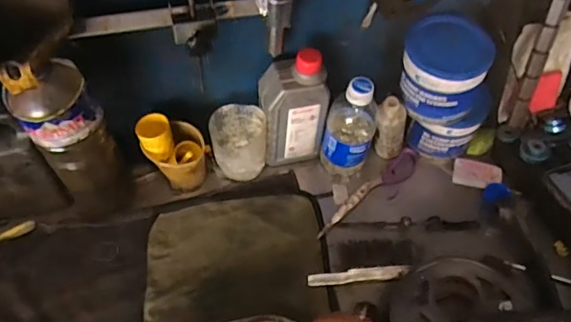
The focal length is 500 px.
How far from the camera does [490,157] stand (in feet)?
2.37

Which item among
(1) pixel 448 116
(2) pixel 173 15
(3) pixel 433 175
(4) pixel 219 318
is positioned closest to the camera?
(2) pixel 173 15

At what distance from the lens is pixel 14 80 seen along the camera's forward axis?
1.273ft

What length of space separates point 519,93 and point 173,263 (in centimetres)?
49.4

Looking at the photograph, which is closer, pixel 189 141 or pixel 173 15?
pixel 173 15

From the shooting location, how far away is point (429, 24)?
59.1cm

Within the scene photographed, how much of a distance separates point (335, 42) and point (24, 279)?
0.47 meters

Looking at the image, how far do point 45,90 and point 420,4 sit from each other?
0.41 metres

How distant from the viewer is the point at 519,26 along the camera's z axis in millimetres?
604

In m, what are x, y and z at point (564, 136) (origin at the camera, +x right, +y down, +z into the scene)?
(0.384, -0.033, 0.688)

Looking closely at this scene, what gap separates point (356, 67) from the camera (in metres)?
0.67

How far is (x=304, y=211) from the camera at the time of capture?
2.181 feet

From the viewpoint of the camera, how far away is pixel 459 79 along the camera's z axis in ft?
1.90

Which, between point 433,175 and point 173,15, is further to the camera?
point 433,175

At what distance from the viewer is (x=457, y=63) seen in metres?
0.58

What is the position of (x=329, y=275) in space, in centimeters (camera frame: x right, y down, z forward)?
(5.3, 13.9, 60.9)

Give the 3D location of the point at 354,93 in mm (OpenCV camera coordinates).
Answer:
(80, -78, 583)

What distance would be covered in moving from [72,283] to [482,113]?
1.869 ft

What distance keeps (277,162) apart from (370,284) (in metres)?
0.21

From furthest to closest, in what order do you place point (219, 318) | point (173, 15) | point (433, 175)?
point (433, 175) → point (219, 318) → point (173, 15)

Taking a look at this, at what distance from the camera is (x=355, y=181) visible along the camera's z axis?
70.6cm

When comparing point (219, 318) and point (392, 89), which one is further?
point (392, 89)

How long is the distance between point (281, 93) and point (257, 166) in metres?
0.12
